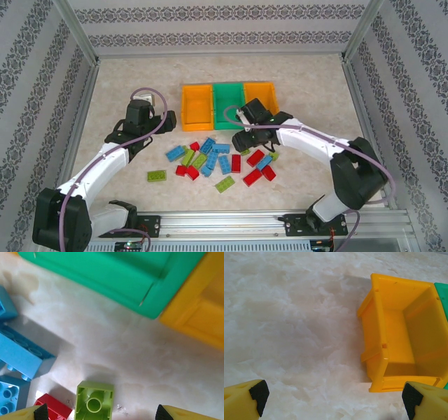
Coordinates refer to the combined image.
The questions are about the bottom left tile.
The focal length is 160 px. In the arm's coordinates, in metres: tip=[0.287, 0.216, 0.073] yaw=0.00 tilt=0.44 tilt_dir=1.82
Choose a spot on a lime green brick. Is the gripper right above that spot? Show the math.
Lime green brick: pixel (94, 402)
Going straight down, the gripper lands at: (107, 389)
Offset right in the image: about -0.012 m
Offset up in the image: about -0.012 m
Image right, in the arm's axes = (cos(yaw), sin(yaw)) = (cos(0.00), sin(0.00)) = (1.000, 0.000)
Image up, in the arm's axes = (-sin(yaw), cos(yaw)) = (0.000, 1.000)
Move = offset right * image right + offset up * image up = -0.012 * (1.000, 0.000) + (-0.012) * (0.000, 1.000) = (-0.012, -0.012) m
New position = tip + move = (0.287, 0.216) + (-0.012, -0.012) = (0.275, 0.204) m
Length of the move = sqrt((-0.012)^2 + (-0.012)^2) = 0.017 m
Lined up (within 0.02 m)? 0.017 < 0.02, so yes
